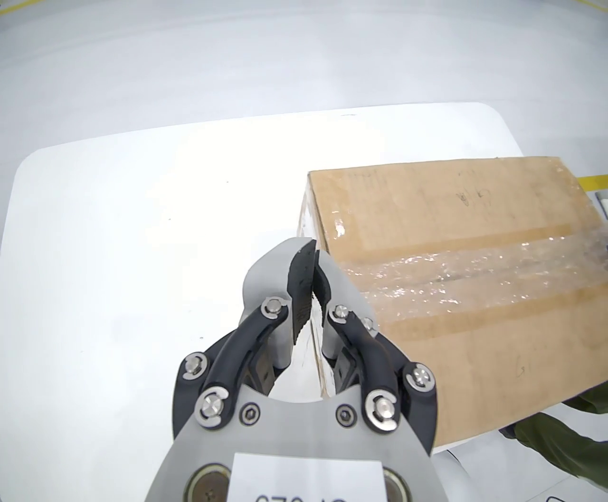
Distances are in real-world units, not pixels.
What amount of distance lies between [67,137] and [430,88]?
2.035 metres

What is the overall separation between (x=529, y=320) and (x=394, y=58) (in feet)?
5.892

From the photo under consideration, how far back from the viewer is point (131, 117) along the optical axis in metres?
1.114

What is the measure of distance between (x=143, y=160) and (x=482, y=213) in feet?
1.622

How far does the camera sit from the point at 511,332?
187mm

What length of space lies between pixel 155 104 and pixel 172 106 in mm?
98

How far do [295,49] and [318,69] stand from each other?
208 mm

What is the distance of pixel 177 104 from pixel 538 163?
145.3cm

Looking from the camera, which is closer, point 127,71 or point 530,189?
point 530,189

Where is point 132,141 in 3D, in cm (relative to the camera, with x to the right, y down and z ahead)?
(-28.9, -20.5, 39.1)

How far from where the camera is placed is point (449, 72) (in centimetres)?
136.3

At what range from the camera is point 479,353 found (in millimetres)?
180

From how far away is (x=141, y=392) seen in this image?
0.289 metres

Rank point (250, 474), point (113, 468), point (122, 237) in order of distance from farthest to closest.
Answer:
point (122, 237) > point (113, 468) > point (250, 474)

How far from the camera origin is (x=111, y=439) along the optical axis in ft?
0.879

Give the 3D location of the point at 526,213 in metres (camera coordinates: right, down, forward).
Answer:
(0.239, -0.044, 0.218)

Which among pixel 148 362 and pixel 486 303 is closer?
pixel 486 303

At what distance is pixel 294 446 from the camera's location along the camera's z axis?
0.053 m

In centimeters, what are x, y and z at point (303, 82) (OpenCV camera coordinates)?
(5.2, -98.4, 124.9)

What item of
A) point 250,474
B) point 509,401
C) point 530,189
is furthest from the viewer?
point 530,189

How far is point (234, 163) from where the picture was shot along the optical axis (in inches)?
15.56

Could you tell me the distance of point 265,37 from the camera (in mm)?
1329
